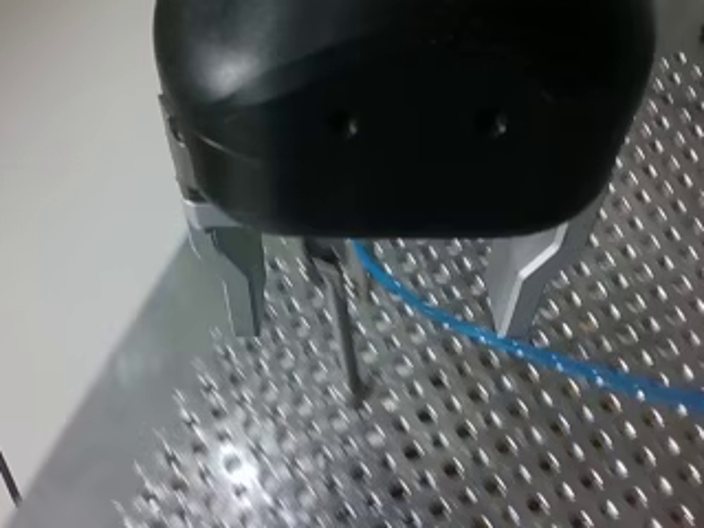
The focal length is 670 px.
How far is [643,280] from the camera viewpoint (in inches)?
14.52

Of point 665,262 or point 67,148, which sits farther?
point 67,148

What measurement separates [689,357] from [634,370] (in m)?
0.03

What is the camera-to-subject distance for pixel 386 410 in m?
0.34

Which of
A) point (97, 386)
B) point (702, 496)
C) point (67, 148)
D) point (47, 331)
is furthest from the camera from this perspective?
point (67, 148)

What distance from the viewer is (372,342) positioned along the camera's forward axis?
1.178ft

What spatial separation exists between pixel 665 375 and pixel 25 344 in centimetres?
34.4

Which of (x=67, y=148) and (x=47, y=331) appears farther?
(x=67, y=148)

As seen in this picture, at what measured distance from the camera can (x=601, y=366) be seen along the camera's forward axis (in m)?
0.34

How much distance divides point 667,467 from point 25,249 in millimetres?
377

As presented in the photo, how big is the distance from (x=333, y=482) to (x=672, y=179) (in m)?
0.26

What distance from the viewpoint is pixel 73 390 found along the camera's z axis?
1.174 ft

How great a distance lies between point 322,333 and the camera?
36.4 cm

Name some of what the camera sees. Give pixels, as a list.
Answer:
- thin post (346, 339)
- cable (557, 368)

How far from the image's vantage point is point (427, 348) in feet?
1.17

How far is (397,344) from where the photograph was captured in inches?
14.21

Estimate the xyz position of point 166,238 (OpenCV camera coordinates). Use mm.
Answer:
(-114, -16, 407)

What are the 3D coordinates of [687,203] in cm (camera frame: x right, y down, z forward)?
(19.2, -3.4, 39.3)
